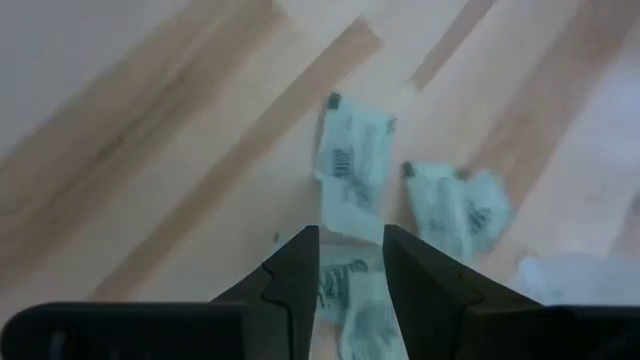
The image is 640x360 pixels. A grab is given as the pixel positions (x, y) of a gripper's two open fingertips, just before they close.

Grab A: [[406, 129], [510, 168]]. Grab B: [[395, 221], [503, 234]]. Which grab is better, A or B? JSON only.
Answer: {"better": "B", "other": "slips"}

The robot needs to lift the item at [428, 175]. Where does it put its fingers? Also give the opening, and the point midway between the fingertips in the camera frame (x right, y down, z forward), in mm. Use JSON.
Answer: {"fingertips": [[416, 259], [492, 165]], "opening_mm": 66, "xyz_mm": [66, 14, 158]}

